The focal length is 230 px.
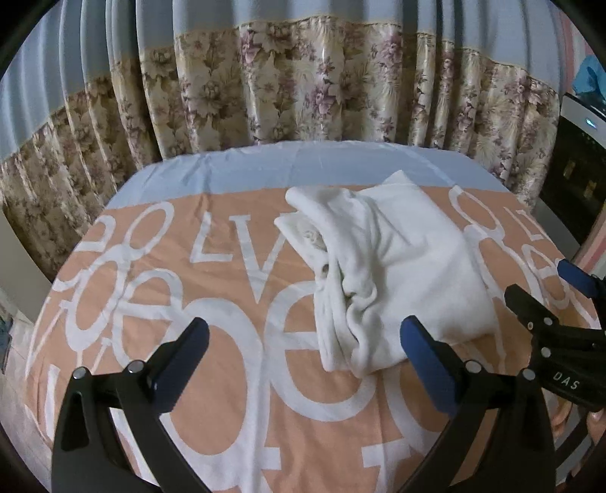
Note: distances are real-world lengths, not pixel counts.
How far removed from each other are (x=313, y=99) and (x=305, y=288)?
65.7 centimetres

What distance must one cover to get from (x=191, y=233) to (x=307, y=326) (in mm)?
231

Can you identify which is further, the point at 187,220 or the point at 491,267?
the point at 187,220

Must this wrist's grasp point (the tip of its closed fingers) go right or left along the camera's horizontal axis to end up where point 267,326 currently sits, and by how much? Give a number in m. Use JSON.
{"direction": "left", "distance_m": 0.035}

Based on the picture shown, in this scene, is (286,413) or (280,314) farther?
(280,314)

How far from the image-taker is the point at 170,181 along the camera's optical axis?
0.46 metres

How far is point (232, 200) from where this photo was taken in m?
0.39

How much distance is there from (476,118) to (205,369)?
1.12 m

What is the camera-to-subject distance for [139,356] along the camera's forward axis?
0.609 ft

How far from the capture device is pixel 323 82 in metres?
0.57

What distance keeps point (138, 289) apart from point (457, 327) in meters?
0.38

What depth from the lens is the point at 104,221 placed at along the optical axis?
1.220 feet

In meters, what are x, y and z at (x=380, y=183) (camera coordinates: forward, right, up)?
(0.426, 0.151, 0.129)

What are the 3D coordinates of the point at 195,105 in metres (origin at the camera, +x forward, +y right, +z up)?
(0.583, -0.344, 0.460)

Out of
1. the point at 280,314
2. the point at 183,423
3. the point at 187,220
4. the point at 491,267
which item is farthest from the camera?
the point at 187,220

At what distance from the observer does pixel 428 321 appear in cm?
19.4

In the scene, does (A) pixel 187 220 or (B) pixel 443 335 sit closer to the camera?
(B) pixel 443 335

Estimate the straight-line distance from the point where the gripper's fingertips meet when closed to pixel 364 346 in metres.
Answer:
0.07

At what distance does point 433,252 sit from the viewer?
22.9cm

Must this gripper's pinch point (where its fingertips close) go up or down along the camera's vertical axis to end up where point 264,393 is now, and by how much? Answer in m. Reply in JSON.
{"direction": "down", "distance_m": 0.089}

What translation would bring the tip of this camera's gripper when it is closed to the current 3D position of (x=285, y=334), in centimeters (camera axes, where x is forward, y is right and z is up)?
(8.5, -1.7, -4.8)

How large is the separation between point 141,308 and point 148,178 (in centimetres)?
40.9

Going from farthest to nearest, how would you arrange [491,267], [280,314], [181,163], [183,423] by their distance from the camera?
1. [181,163]
2. [491,267]
3. [280,314]
4. [183,423]

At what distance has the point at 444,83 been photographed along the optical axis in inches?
21.19

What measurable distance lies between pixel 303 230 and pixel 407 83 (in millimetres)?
732

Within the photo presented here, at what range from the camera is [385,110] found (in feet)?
2.10

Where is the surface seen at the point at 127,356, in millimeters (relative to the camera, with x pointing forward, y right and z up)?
(184, -194, -118)
